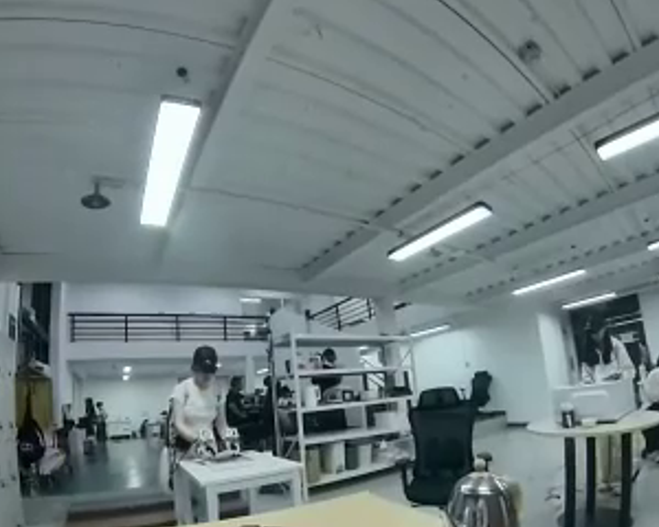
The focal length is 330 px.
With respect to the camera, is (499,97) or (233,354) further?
(233,354)

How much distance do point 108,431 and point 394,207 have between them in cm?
498.0

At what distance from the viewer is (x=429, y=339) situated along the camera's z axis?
5821 millimetres

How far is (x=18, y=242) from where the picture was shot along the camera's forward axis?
247.4cm

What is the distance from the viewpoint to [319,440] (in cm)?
326.8

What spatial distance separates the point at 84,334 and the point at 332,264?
3.712m

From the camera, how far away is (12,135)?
1.537 metres

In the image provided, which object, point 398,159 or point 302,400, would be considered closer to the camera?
point 398,159

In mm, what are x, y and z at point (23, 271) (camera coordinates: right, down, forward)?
(-3120, -133, 2617)

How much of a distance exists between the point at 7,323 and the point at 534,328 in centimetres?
729.9

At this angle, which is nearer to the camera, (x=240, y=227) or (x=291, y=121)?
(x=291, y=121)

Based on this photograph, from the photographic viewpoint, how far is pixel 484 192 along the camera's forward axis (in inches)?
128.13

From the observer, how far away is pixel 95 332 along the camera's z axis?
13.300ft

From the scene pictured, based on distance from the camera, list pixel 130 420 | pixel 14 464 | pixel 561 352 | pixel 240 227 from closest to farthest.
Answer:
pixel 14 464, pixel 240 227, pixel 130 420, pixel 561 352

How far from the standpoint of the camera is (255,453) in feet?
6.267

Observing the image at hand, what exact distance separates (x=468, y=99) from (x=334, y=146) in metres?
0.947

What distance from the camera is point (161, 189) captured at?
1.949 meters

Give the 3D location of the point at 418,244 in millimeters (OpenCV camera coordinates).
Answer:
(857, -194, 3314)

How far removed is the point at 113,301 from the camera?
4369mm

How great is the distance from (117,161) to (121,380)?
3.820 metres

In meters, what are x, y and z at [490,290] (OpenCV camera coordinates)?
(2.644, 0.351, 5.375)

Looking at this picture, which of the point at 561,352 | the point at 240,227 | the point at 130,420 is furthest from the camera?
the point at 561,352

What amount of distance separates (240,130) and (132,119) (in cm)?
67.6
